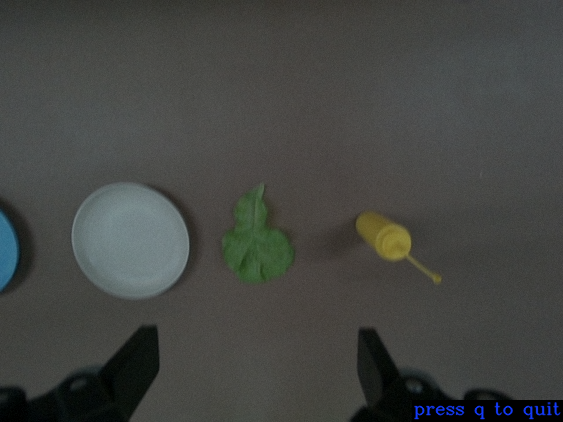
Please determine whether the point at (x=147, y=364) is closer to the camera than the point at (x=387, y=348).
Yes.

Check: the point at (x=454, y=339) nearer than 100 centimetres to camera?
Yes.

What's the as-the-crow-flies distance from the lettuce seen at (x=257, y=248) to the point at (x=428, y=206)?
30.0 centimetres.

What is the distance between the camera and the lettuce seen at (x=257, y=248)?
57.8 centimetres.

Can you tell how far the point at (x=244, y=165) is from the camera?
56.9 centimetres.

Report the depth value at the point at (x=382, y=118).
55.2 centimetres.

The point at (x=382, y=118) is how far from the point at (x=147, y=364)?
51.5 centimetres.

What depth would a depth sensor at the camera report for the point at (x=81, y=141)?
56.4 centimetres.

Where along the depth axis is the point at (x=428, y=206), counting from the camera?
57.7 centimetres.

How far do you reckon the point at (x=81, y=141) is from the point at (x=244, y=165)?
27.7 centimetres.

